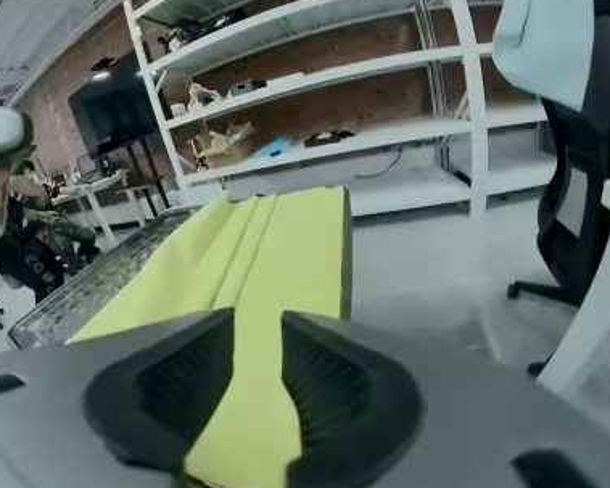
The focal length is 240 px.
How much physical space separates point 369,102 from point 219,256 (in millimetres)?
1823

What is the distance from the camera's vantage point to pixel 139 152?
2032mm

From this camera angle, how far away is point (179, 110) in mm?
1326

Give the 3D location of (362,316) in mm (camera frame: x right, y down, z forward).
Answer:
(253, 316, 1073)

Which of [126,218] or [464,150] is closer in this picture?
[464,150]

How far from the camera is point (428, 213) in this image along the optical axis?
1616mm

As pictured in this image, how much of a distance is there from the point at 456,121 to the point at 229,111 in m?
1.73

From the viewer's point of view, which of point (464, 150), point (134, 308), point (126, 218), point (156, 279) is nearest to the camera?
point (134, 308)

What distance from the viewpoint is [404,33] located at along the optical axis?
136.7 cm

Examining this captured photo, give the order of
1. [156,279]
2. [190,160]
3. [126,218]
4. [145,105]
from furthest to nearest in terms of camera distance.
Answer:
[126,218] > [190,160] > [145,105] > [156,279]

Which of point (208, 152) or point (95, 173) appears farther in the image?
point (95, 173)

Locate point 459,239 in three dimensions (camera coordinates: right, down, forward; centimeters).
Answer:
(88.7, -0.1, 132.9)

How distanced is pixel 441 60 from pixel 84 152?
392.0cm

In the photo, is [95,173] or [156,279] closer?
[156,279]

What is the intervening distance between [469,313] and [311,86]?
5.867 feet

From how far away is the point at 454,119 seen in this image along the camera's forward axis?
1.30 meters

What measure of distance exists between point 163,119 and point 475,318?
2.04 meters

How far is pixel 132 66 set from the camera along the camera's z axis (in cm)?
124.2

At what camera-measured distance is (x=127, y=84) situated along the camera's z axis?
1.33 meters

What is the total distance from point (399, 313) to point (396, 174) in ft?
3.95

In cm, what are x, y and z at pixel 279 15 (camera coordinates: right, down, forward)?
(-8.8, -120.0, 93.6)

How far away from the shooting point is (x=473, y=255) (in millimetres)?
1196

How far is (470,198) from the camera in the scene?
1406 mm
